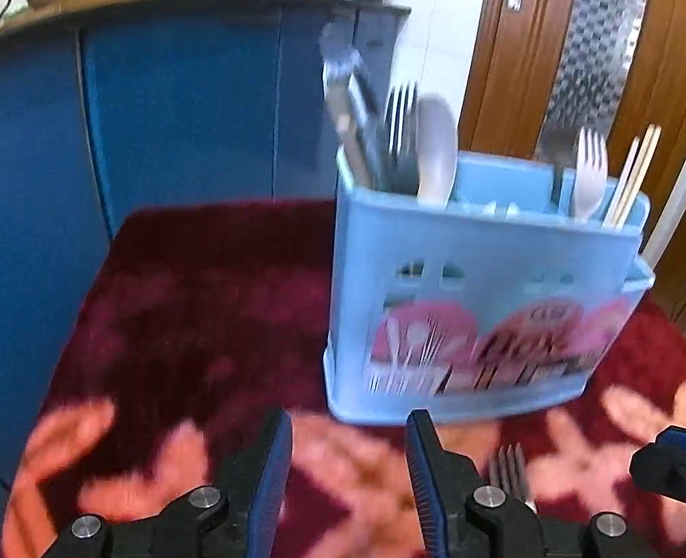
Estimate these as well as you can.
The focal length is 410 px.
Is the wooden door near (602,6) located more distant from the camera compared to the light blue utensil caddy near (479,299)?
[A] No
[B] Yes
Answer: B
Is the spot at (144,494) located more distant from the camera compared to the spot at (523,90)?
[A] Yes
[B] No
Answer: B
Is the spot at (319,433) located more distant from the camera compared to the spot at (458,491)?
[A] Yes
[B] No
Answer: A
